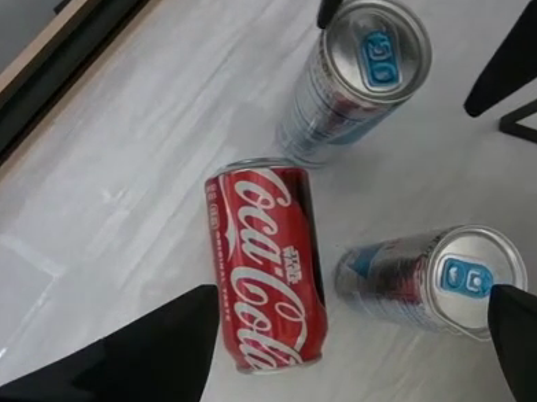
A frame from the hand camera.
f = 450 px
(1) Nearer to camera: the red Coca-Cola can seen at (x=260, y=213), or the silver can seen at (x=367, y=67)?
Solution: the silver can
(2) check: width of the red Coca-Cola can seen at (x=260, y=213) < 4.3 in?
Solution: yep
(3) How long is the red Coca-Cola can seen at (x=260, y=213) physically (inches)? Round it.
Solution: 5 in
